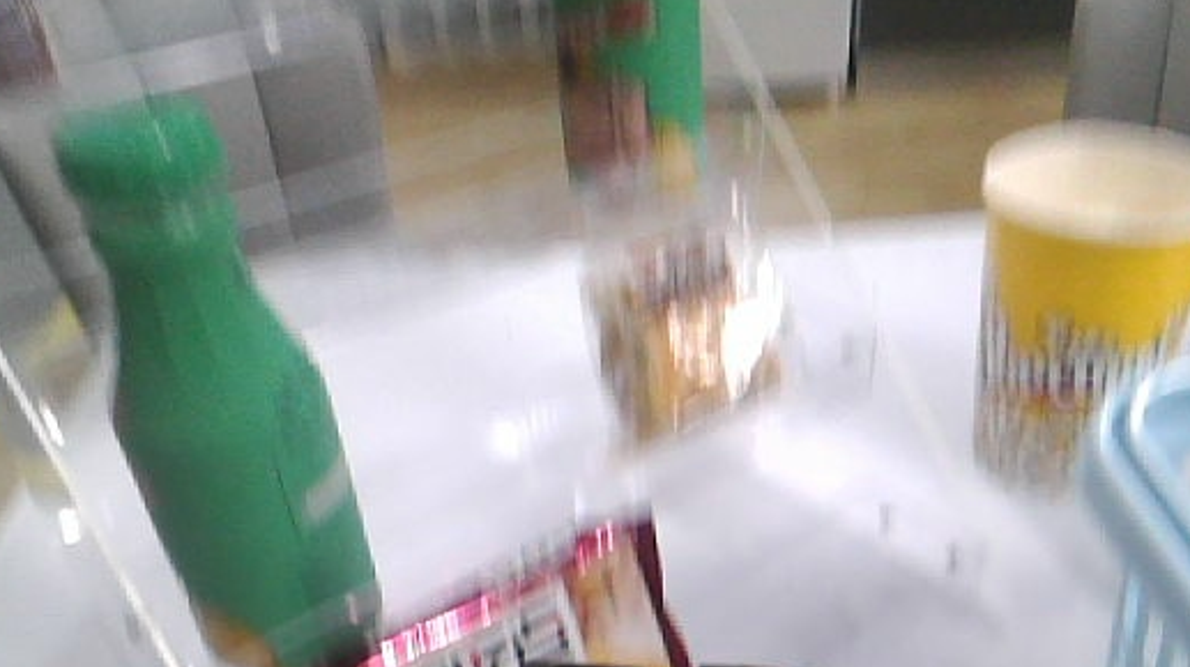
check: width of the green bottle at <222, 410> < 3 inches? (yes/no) Yes
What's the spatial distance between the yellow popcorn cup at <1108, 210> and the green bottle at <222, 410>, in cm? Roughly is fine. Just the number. 42
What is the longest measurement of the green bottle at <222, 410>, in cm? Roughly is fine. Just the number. 19
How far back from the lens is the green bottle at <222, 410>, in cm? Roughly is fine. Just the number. 34
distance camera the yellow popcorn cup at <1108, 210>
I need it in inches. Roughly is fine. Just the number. 22
